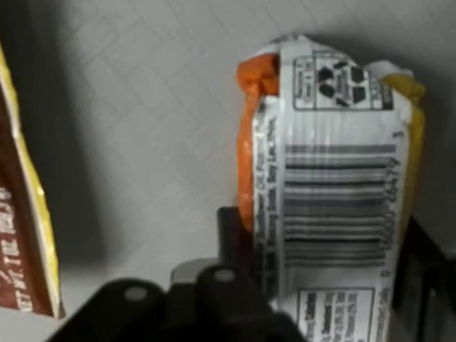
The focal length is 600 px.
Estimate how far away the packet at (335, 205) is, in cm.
14.4
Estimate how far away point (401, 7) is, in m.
0.146
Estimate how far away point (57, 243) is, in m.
0.189
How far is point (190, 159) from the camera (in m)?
0.171
